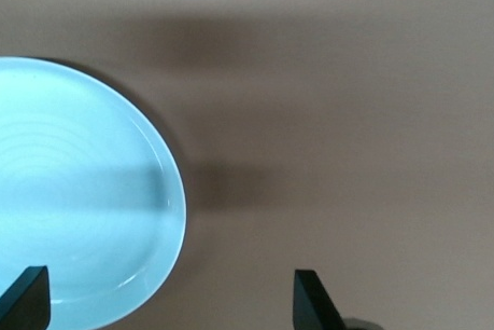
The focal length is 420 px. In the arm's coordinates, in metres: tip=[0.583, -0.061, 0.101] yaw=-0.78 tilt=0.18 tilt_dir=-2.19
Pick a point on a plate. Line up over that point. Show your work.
Plate: at (8, 164)
Where the gripper would land: (178, 183)
Offset right in the picture ≈ -0.105 m
Offset up in the picture ≈ 0.010 m
Picture right, in the arm's axes = (cos(yaw), sin(yaw)) = (cos(-0.78), sin(-0.78)) = (0.711, -0.703)
Picture up, in the arm's axes = (-sin(yaw), cos(yaw)) = (0.703, 0.711)
Move = offset right * picture right + offset up * picture up = -0.105 * (0.711, -0.703) + 0.010 * (0.703, 0.711) = (-0.068, 0.081) m
New position = tip + move = (0.583, -0.061) + (-0.068, 0.081) = (0.515, 0.020) m
Distance to move = sqrt((-0.068)^2 + 0.081^2) = 0.106 m
Already lined up (within 0.02 m)? 0.106 >= 0.02, so no
